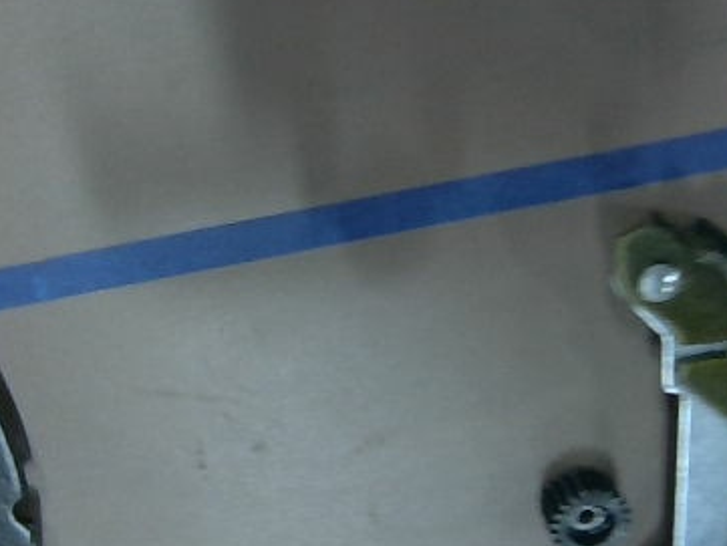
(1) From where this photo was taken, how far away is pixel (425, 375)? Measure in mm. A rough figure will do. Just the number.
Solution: 205
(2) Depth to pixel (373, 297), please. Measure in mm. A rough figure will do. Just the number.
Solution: 198
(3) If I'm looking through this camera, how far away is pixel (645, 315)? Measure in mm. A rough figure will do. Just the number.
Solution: 199
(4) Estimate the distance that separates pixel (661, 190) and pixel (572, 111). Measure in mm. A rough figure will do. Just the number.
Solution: 26
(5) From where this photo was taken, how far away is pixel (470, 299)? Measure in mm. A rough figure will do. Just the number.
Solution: 200
